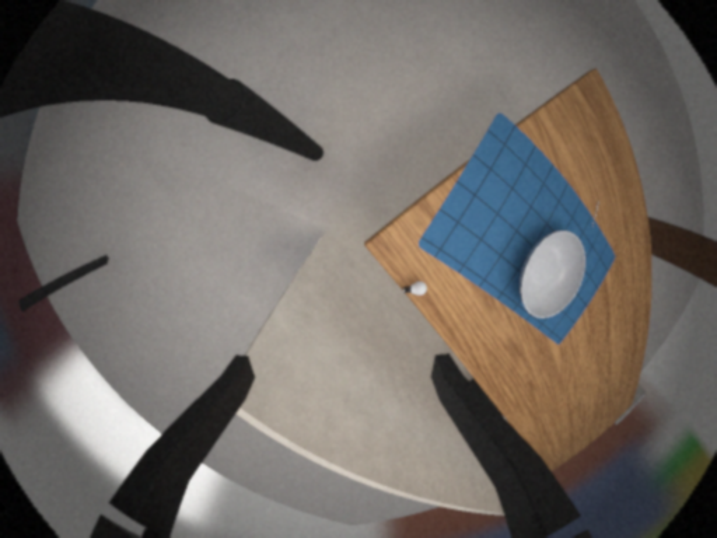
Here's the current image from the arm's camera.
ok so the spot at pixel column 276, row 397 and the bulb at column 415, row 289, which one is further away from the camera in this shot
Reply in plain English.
Between the spot at pixel column 276, row 397 and the bulb at column 415, row 289, the more distant from the lens is the bulb at column 415, row 289.
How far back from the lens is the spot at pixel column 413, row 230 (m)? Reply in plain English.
From the viewpoint of this photo, the spot at pixel column 413, row 230 is 0.417 m away.
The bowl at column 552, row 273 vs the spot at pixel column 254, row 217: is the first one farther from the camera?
Nope.
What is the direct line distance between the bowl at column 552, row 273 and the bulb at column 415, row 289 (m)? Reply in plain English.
Measured point to point, the bowl at column 552, row 273 and the bulb at column 415, row 289 are 0.329 m apart.
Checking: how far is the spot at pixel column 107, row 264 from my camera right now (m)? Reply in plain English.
Along the camera's viewing axis, the spot at pixel column 107, row 264 is 1.399 m out.
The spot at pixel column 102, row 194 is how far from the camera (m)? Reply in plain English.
The z-distance from the camera to the spot at pixel column 102, row 194 is 1.202 m.
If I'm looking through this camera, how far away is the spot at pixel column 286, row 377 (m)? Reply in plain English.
The distance between the lens and the spot at pixel column 286, row 377 is 0.400 m.
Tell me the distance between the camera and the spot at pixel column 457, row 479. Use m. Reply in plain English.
The camera is separated from the spot at pixel column 457, row 479 by 0.578 m.
